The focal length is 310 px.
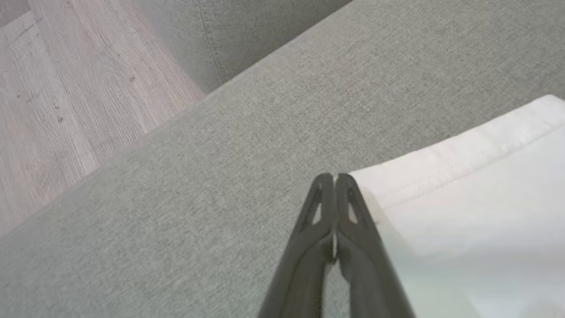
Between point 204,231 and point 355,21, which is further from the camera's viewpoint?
point 355,21

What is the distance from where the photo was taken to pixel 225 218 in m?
0.179

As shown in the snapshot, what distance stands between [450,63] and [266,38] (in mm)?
206

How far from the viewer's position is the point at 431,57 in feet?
0.603

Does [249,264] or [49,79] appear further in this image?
[49,79]

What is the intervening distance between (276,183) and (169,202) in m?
0.065

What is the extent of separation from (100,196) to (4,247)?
0.076 metres

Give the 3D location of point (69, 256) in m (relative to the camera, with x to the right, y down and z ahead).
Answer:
(-0.124, 0.057, 0.201)

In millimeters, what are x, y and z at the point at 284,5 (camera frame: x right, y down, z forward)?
(2, -153, 314)

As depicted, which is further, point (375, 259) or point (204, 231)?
point (204, 231)

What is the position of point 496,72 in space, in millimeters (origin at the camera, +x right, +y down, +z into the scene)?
(127, -52, 168)

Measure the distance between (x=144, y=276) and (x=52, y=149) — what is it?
2.074 feet

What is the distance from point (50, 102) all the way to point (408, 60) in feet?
2.534

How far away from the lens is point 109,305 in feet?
0.589

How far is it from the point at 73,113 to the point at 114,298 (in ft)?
2.097

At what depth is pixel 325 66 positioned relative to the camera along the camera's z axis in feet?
0.674

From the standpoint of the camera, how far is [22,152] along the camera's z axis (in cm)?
69.1

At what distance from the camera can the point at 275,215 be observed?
0.172m

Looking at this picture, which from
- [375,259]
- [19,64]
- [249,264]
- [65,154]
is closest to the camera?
[375,259]

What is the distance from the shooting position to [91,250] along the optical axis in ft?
0.646

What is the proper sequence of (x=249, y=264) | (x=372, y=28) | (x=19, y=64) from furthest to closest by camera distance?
(x=19, y=64) → (x=372, y=28) → (x=249, y=264)

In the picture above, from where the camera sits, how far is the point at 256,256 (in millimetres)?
167

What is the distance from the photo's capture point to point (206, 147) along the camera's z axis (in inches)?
8.07
